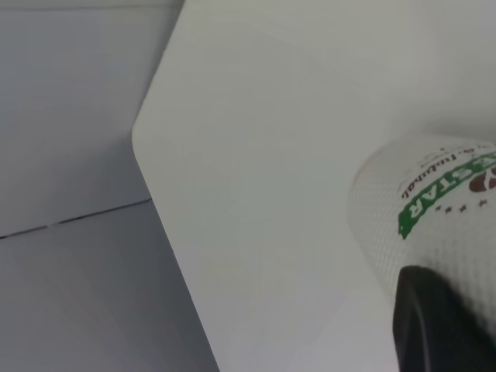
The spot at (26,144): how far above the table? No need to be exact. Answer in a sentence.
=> It's 11cm up.
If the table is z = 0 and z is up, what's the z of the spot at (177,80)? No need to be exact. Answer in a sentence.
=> Its height is 0cm.
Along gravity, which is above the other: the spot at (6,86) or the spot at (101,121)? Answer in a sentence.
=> It's the spot at (6,86).
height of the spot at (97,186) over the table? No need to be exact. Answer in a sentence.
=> Its height is 2cm.
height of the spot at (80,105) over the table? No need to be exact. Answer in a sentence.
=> It's 6cm up.
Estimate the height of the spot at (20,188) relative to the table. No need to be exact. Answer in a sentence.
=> Its height is 12cm.
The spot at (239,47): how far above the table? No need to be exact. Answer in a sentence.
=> It's 0cm up.
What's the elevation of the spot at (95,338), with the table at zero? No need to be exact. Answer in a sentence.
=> Its height is 8cm.
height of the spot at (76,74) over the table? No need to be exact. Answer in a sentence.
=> It's 7cm up.
